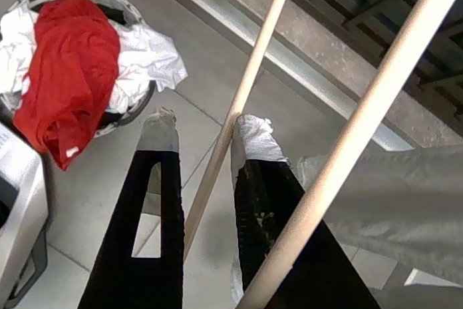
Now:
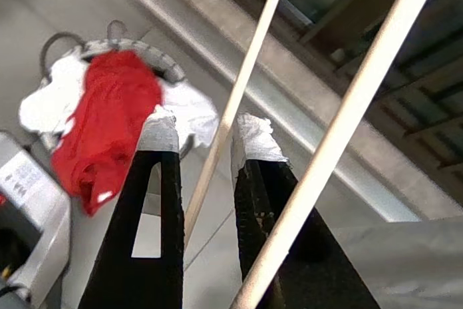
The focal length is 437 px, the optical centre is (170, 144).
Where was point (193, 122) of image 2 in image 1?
[152, 68]
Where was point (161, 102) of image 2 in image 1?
[118, 50]
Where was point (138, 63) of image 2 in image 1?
[89, 9]
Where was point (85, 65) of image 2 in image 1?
[34, 17]
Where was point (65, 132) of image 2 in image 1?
[23, 91]
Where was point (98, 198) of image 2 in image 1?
[67, 154]
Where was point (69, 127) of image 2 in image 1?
[26, 86]
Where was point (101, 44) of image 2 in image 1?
out of view
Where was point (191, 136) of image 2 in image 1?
[152, 82]
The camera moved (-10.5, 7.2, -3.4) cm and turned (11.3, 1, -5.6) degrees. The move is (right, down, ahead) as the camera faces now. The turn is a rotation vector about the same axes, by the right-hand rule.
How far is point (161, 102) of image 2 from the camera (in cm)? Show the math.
Match in image 1: (118, 50)
Lens distortion: small
Corrected for the turn = (118, 50) rotated by (-11.3, -1, 5.6) degrees = (117, 133)
Shift in x = 117 - 161 = -44 px
Pixels from centre = 117 - 170 = -53 px
Depth = (focal length * move right - pixels from centre * move ahead) / shift = (437 * (-10.5) - (-53) * (-3.4)) / (-44) = (-4588.5 - 180.2) / (-44) = -4768.7 / (-44) = 108.4 cm
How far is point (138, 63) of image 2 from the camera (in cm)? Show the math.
Match in image 1: (89, 9)
Lens distortion: small
Corrected for the turn = (89, 9) rotated by (-11.3, -1, 5.6) degrees = (94, 91)
Shift in x = 94 - 138 = -44 px
Pixels from centre = 94 - 170 = -76 px
Depth = (focal length * move right - pixels from centre * move ahead) / shift = (437 * (-10.5) - (-76) * (-3.4)) / (-44) = (-4588.5 - 258.4) / (-44) = -4846.9 / (-44) = 110.2 cm
